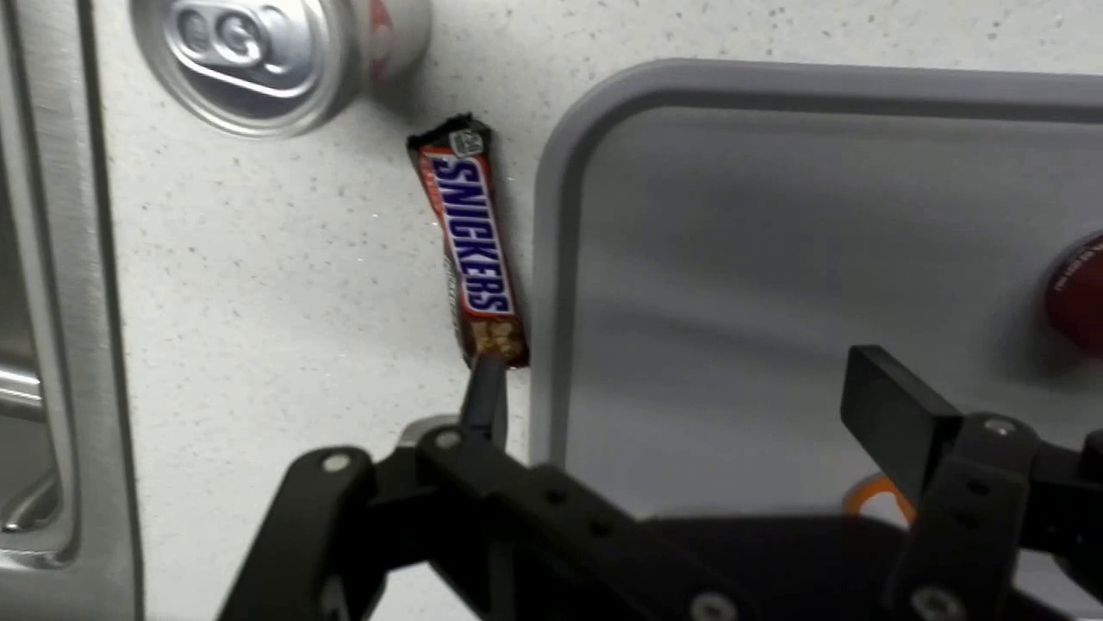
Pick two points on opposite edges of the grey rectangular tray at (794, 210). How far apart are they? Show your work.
Actual span: about 23.7 cm
Opposite edges: (533, 287), (1039, 287)
Span in the image = 1039 - 533 = 506 px
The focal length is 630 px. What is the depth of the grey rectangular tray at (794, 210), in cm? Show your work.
Depth = focal length * actual span / span in the image = 630 * 23.7 / 506 = 29.5 cm
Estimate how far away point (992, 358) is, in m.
0.314
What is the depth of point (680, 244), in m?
0.293
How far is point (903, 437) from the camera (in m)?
0.133
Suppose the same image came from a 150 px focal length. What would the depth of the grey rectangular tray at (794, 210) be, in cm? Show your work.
Depth = focal length * actual span / span in the image = 150 * 23.7 / 506 = 7.0 cm
